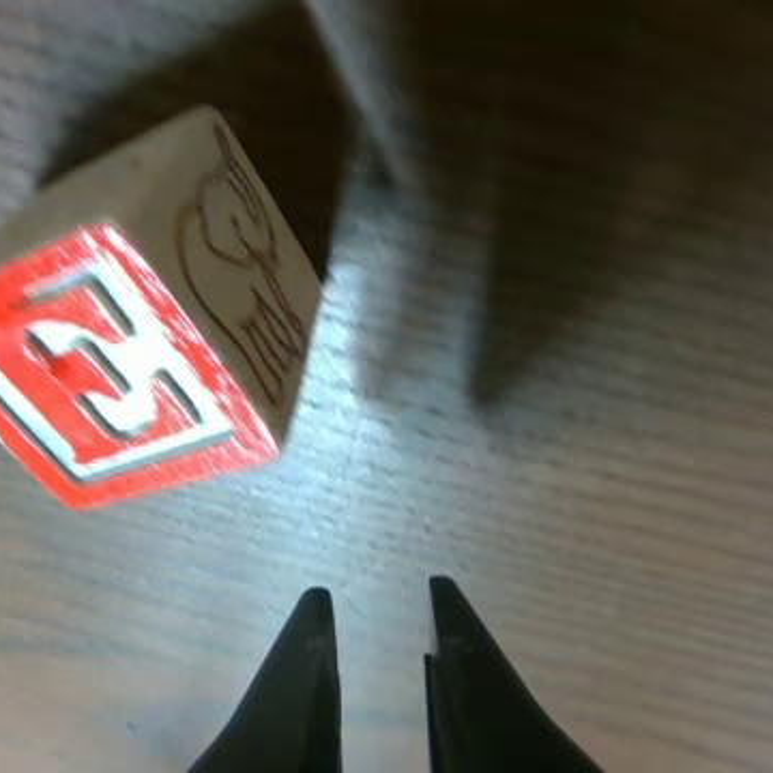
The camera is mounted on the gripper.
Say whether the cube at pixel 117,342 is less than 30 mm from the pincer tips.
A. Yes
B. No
B
